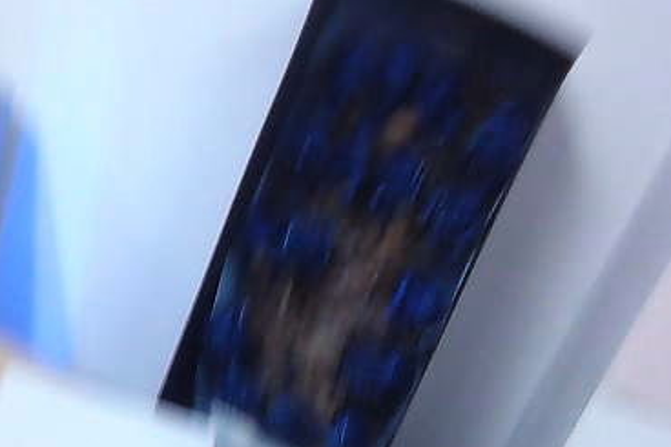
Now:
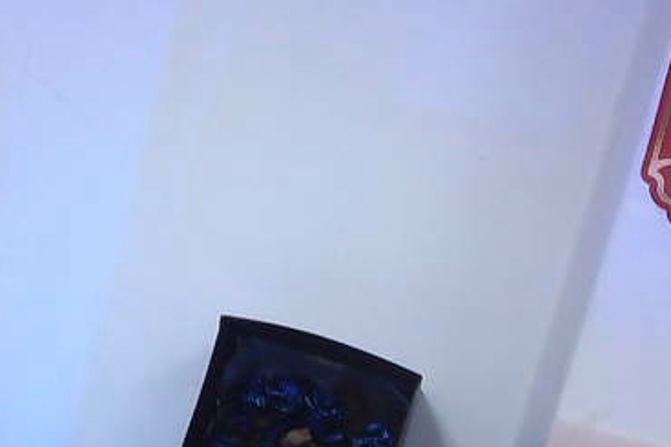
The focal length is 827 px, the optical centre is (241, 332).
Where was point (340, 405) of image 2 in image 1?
[457, 89]
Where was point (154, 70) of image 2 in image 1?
out of view
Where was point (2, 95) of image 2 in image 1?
out of view
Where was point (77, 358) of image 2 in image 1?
[133, 19]
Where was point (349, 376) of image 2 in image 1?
[474, 51]
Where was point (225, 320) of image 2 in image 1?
out of view
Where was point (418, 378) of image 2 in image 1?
[569, 52]
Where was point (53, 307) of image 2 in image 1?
out of view
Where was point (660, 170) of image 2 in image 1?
out of view
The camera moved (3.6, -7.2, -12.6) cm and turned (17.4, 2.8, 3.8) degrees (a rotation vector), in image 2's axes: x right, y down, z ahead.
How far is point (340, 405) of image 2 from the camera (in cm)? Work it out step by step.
Same point in image 1: (457, 89)
Lens distortion: small
Corrected for the turn = (457, 89) rotated by (-17.4, -2.8, -3.8) degrees = (398, 336)
Disparity in y = 336 - 405 = -69 px
Pixels from centre = 336 - 332 = 4 px
Depth = (focal length × move down - pixels from centre × move ahead) / disparity = (827 × (-7.2) - 4 × (-12.6)) / (-69) = (-5954.4 - (-50.4)) / (-69) = -5904 / (-69) = 85.6 cm
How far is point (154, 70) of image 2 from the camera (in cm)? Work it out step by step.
Same point in image 1: out of view, so can't triangulate
Depth ≈ 96.7 cm
